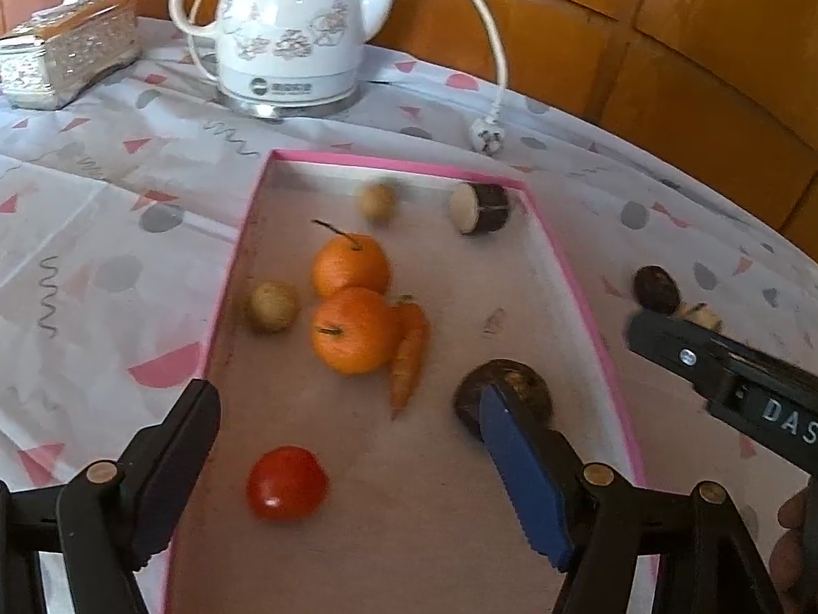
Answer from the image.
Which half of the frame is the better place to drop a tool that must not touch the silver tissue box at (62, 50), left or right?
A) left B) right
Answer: B) right
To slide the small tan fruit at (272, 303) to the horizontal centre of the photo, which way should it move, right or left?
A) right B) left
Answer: A) right
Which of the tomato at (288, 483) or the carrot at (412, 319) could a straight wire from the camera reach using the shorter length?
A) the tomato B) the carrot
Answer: A) the tomato
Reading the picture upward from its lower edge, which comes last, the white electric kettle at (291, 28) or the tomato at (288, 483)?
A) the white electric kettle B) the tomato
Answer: A) the white electric kettle
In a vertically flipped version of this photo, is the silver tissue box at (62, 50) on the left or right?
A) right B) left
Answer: B) left
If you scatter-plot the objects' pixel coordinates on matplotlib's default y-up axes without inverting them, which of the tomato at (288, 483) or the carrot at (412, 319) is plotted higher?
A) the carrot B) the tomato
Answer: B) the tomato
